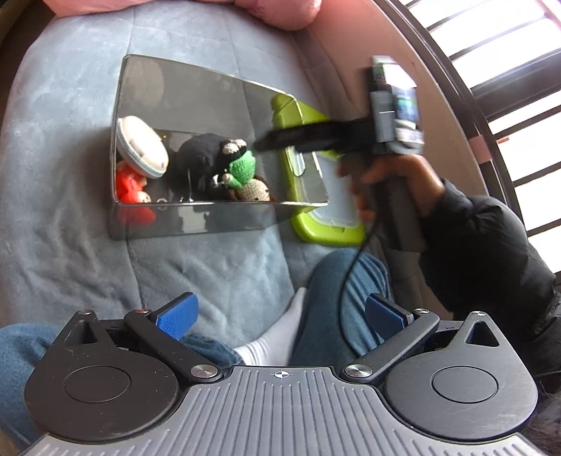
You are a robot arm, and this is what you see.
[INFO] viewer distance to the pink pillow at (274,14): 624 mm
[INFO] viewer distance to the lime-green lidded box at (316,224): 514 mm
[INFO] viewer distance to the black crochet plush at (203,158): 363 mm
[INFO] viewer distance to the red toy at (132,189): 292 mm
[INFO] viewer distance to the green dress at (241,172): 385 mm
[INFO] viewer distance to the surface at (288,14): 613 mm
